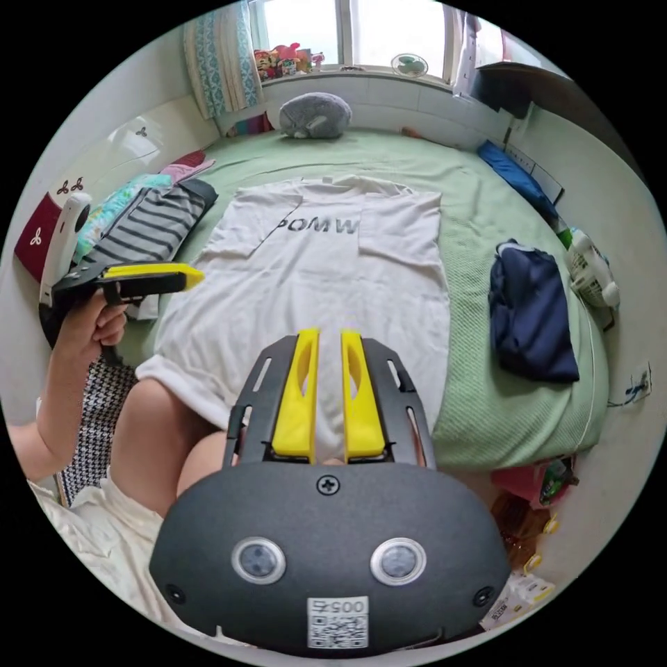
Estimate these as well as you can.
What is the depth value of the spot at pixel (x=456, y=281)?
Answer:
I'd estimate 32.3 centimeters.
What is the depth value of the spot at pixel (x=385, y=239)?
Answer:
I'd estimate 36.7 centimeters.
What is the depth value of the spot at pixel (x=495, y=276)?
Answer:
I'd estimate 29.7 centimeters.
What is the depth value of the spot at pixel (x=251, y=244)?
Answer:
I'd estimate 40.6 centimeters.
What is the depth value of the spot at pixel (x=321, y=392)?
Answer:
I'd estimate 26.8 centimeters.
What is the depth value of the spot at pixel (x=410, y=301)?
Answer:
I'd estimate 30.9 centimeters.
